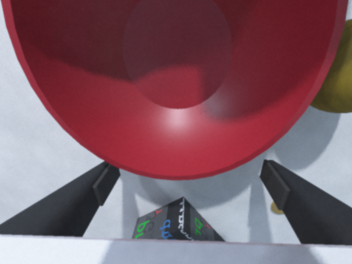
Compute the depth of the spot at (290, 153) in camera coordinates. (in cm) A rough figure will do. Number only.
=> 12
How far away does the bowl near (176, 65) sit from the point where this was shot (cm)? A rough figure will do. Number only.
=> 9
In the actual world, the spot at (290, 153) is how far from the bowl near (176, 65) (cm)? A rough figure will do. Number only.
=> 10
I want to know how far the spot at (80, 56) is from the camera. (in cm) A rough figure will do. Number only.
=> 8
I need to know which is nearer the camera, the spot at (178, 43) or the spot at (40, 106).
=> spot at (178, 43)
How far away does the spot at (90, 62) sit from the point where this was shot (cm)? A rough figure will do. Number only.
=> 8
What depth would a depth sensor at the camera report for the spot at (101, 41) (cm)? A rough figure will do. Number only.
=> 9
